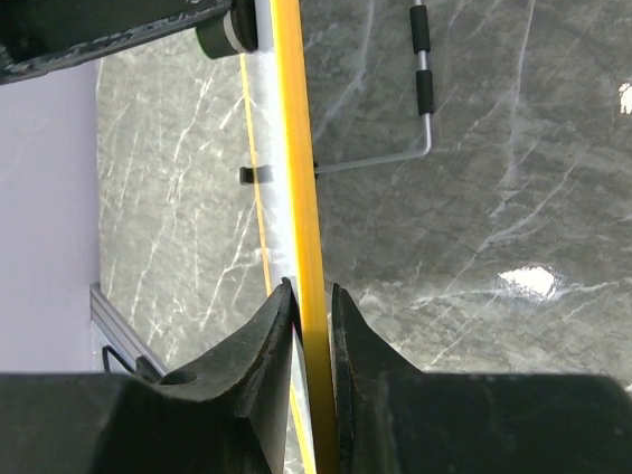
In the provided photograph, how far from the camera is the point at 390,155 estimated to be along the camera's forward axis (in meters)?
0.304

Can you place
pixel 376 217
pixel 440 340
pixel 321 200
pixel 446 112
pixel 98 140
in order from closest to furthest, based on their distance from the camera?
pixel 446 112 < pixel 440 340 < pixel 376 217 < pixel 321 200 < pixel 98 140

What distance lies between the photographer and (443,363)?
11.93 inches

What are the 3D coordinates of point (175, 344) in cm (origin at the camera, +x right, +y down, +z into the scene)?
(-19.1, 14.7, 60.0)

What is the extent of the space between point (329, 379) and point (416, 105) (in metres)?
0.224

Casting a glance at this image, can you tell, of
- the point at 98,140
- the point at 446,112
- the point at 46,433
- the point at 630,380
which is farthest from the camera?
the point at 98,140

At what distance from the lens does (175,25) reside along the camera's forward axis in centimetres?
15.7

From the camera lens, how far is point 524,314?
0.845 ft

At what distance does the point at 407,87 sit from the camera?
0.287 m

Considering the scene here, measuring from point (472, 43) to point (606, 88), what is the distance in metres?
0.078

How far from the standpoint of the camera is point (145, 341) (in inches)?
26.34

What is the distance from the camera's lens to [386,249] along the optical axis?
322 millimetres

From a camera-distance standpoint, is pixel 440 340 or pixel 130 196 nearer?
pixel 440 340

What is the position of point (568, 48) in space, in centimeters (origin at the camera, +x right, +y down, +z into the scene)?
(12.9, -9.6, 21.9)

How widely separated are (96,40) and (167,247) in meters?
0.432

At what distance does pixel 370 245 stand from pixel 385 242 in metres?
0.014

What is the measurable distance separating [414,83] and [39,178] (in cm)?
60.8

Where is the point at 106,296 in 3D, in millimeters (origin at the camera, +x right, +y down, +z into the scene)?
(-356, 102, 756)

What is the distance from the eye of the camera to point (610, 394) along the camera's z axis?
1.26 inches

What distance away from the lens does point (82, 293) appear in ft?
2.594

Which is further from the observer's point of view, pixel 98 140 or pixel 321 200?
pixel 98 140

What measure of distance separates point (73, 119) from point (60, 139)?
35 mm
